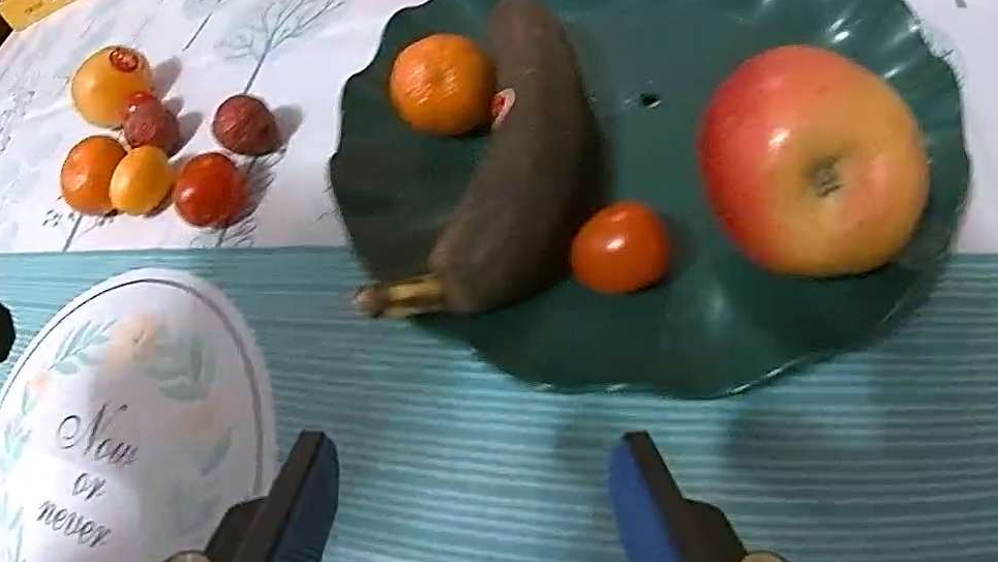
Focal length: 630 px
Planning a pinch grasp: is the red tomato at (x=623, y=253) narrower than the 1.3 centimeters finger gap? Nope.
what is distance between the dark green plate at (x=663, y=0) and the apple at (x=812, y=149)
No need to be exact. ~15 centimeters.
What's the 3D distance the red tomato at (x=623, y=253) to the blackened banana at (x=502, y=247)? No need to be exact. ~4 centimeters.
